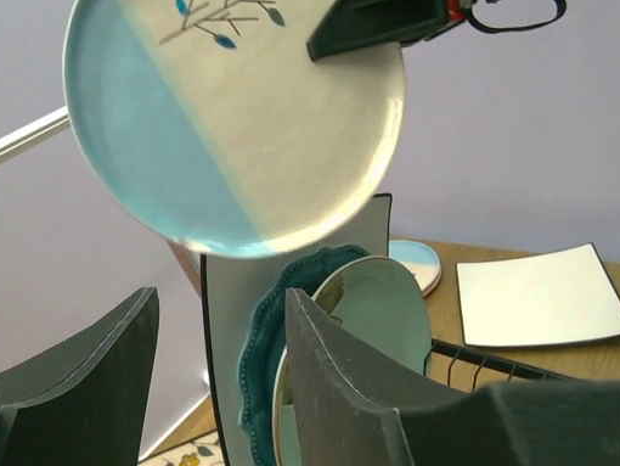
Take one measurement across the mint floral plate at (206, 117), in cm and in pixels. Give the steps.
Real span ≈ 20.1 cm
Edges: (66, 99), (403, 99)
Span in pixels = 403 − 66 = 337 px
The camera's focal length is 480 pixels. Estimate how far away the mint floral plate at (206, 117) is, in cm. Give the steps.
Distance from the camera = focal length × real span / span in pixels = 480 × 20.1 / 337 = 28.6 cm
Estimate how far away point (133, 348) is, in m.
0.112
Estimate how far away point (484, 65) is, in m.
0.783
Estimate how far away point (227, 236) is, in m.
0.282
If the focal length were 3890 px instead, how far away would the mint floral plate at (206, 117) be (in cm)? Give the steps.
Distance from the camera = focal length × real span / span in pixels = 3890 × 20.1 / 337 = 232.0 cm
